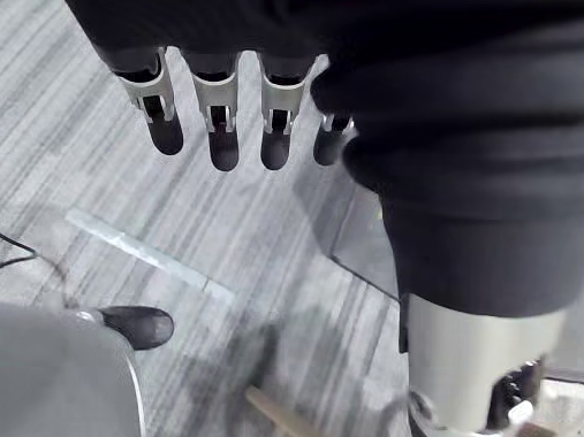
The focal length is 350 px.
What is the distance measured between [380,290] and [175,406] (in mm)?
417

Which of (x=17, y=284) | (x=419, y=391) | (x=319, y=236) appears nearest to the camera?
(x=419, y=391)

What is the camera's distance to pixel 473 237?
51 millimetres

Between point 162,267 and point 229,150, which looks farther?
point 162,267

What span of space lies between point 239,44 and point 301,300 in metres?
0.593

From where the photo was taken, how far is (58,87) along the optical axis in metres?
0.579

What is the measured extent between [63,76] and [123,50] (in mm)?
633

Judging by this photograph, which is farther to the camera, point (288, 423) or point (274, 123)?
point (288, 423)

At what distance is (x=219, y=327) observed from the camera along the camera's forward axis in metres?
0.582

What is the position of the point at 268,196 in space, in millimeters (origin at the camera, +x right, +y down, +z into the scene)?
(-44, -43, 660)

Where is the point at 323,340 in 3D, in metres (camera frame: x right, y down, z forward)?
(0.056, 0.223, 0.637)

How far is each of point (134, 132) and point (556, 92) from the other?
65.3cm

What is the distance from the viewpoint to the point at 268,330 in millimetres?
608

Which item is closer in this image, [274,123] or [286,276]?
[274,123]

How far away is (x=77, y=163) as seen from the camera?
1.857 ft

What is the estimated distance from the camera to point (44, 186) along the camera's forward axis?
0.545 meters

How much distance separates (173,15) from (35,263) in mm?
585

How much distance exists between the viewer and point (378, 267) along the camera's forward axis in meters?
0.711

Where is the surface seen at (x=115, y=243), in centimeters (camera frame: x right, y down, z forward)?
(-28.3, 4.0, 55.9)

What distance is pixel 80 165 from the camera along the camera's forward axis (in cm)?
56.7

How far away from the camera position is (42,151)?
0.555m

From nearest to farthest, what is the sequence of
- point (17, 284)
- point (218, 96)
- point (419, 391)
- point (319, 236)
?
point (419, 391) < point (218, 96) < point (17, 284) < point (319, 236)

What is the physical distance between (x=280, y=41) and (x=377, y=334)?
683 mm
